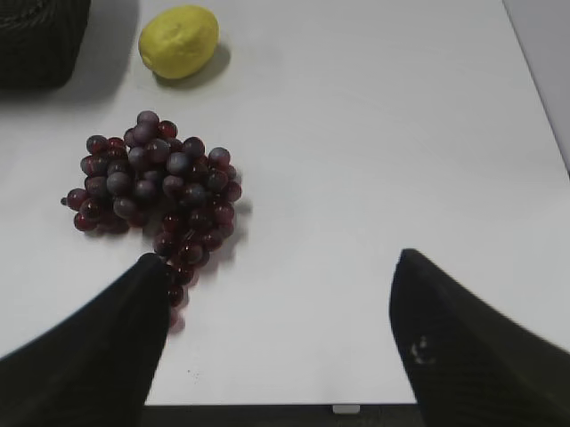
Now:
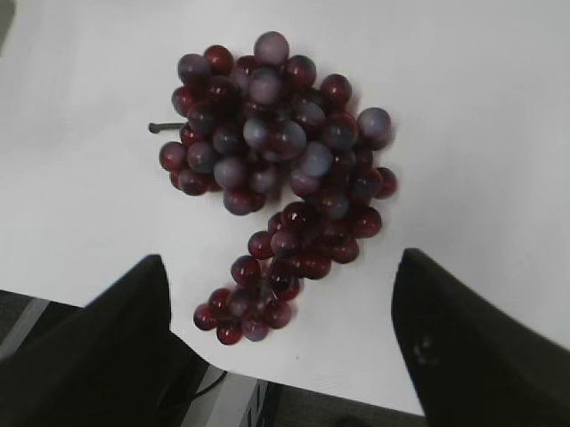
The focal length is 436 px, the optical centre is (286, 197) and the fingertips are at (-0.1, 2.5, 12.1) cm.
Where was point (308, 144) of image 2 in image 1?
[171, 152]
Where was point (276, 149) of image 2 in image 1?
[150, 159]
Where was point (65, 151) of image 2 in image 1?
out of view
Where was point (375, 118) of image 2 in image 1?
[219, 152]
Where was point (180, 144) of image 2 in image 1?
[84, 190]
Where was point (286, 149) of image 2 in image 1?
[156, 154]
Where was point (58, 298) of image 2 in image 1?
out of view
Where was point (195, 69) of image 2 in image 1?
[98, 142]
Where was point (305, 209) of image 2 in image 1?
[177, 212]
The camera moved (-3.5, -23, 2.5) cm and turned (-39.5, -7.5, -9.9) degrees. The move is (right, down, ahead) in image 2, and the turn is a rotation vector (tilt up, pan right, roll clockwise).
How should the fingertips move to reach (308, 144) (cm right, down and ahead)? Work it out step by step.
In image 1: (171, 152)
Lens distortion: small
Corrected for the turn = (171, 152) rotated by (39.5, 7.5, 9.9) degrees = (244, -261)
Shift in y = -261 − 144 = -405 px
Pixels from centre = -261 − 197 = -458 px
Depth = (focal length × move down − pixels from centre × move ahead) ÷ shift = (436 × (-23) − (-458) × 2.5) ÷ (-405) = (-10028 − (-1145)) ÷ (-405) = -8883 ÷ (-405) = 21.9 cm
Right of the camera = (x − centre x) × depth ÷ focal length = (308 − 286) × 21.9 ÷ 436 = 1.1 cm
Down from the camera = (y − centre y) × depth ÷ focal length = (144 − 197) × 21.9 ÷ 436 = -2.7 cm
From the fingertips = (right, down, depth) − fingertips = (1.1, -2.7, 21.9) − (-0.1, 2.5, 12.1) = (1.2, -5.2, 9.8) cm
Between the fingers? no
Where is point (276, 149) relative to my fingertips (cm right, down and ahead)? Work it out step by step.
In image 1: (150, 159)
Lens distortion: small
Corrected for the turn = (150, 159) rotated by (39.5, 7.5, 9.9) degrees = (215, -252)
Shift in y = -252 − 149 = -401 px
Pixels from centre = -252 − 197 = -449 px
Depth = (focal length × move down − pixels from centre × move ahead) ÷ shift = (436 × (-23) − (-449) × 2.5) ÷ (-401) = (-10028 − (-1122.5)) ÷ (-401) = -8905.5 ÷ (-401) = 22.2 cm
Right of the camera = (x − centre x) × depth ÷ focal length = (276 − 286) × 22.2 ÷ 436 = -0.5 cm
Down from the camera = (y − centre y) × depth ÷ focal length = (149 − 197) × 22.2 ÷ 436 = -2.4 cm
From the fingertips = (right, down, depth) − fingertips = (-0.5, -2.4, 22.2) − (-0.1, 2.5, 12.1) = (-0.4, -4.9, 10.1) cm
Between the fingers? no
